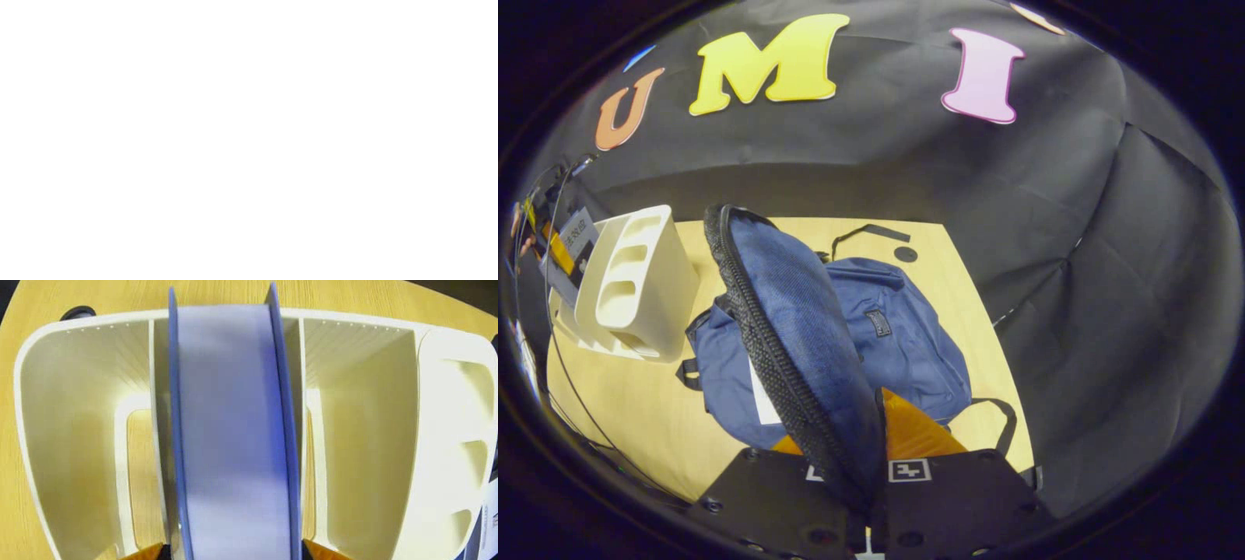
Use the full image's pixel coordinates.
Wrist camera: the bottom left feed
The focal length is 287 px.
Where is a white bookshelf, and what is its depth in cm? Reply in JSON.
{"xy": [369, 463], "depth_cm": 22.2}
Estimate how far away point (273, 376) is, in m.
0.12
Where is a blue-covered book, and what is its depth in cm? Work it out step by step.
Location: (235, 492)
Endpoints: (173, 487), (299, 479)
Size in pixels = √((299 − 173)² + (487 − 479)²) = 126 px
Actual size ≈ 5.1 cm
Distance from the camera = focal length × actual size ÷ size in pixels = 287 × 5.1 ÷ 126 = 11.6 cm
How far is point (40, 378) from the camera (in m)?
0.15
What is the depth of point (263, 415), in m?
0.12
